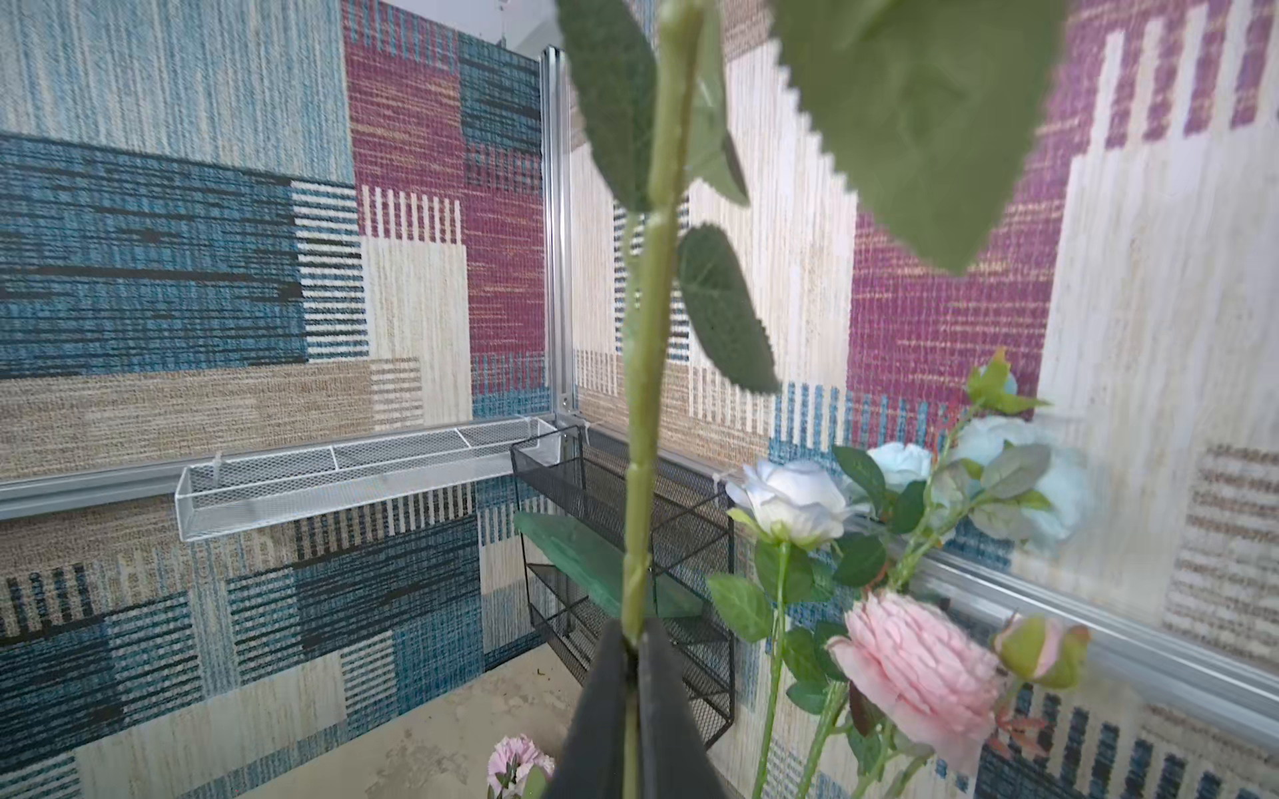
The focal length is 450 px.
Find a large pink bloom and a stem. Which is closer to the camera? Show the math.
Large pink bloom: at (912, 661), depth ≈ 19.5 cm
Stem: at (783, 547), depth ≈ 31.5 cm
Comparison: 19.5 < 31.5
Closer to the camera: large pink bloom
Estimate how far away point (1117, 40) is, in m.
0.26
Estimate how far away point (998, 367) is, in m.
0.30
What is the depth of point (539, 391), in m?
0.81
